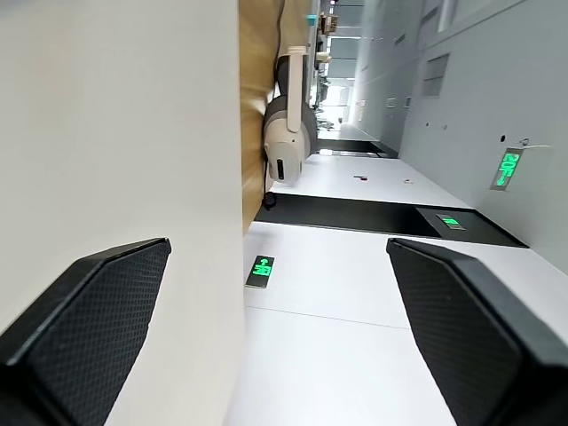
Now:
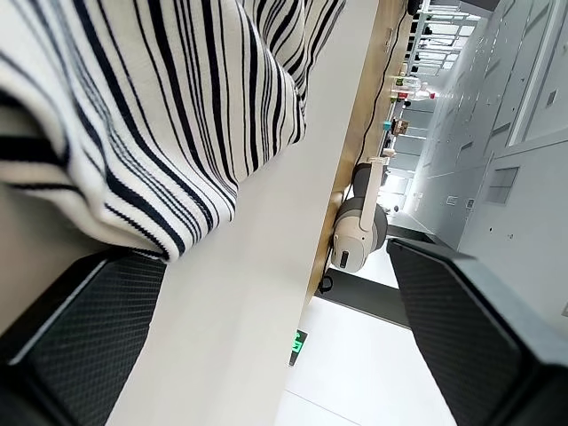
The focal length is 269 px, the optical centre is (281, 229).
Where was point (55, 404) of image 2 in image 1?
on the gripper
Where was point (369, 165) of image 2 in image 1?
[288, 57]
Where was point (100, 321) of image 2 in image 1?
on the gripper
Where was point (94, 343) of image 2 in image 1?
on the gripper
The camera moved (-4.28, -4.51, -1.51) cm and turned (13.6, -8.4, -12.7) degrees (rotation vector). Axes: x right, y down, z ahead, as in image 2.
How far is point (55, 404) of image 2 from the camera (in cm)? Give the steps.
Match in image 1: it moves with the camera, so can't triangulate
Depth by eye ≈ 5.1 cm
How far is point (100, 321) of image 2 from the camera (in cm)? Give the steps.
Match in image 1: it moves with the camera, so can't triangulate
Depth by eye ≈ 6.4 cm
